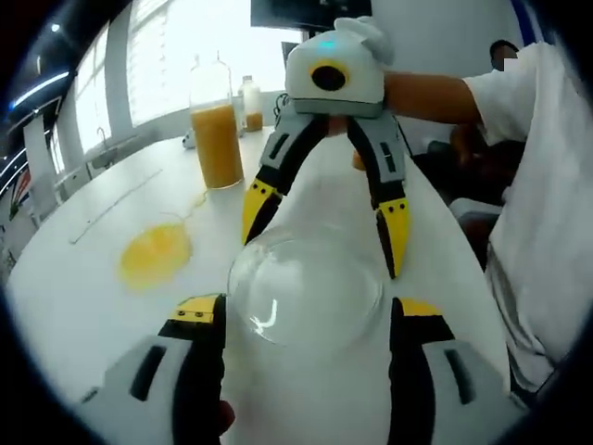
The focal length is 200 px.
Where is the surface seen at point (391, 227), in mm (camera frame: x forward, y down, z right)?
(130, 10, 64)

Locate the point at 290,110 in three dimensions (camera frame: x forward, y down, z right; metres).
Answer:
(0.159, -0.092, -0.011)

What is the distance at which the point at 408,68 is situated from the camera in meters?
0.732

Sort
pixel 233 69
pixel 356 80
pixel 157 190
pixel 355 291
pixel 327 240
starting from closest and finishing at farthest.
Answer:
pixel 356 80
pixel 355 291
pixel 327 240
pixel 157 190
pixel 233 69

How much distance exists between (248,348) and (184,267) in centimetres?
9.8

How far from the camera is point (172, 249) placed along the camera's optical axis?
0.168 m

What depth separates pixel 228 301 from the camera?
0.126m

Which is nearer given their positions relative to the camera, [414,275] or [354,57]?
[354,57]

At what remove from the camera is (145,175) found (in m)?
0.375

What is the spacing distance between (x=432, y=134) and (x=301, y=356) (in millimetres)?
1234

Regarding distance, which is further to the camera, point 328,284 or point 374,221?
point 374,221

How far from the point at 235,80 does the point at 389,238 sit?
131.3 cm

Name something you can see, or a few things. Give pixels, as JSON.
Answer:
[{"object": "big white table", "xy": [83, 269]}, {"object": "dark screen", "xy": [287, 13]}]

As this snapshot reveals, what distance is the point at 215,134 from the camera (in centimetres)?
23.1

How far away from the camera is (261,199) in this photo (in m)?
0.154

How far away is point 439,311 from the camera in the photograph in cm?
10.5

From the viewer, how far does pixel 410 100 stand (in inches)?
7.19

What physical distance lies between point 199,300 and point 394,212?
13.9 cm
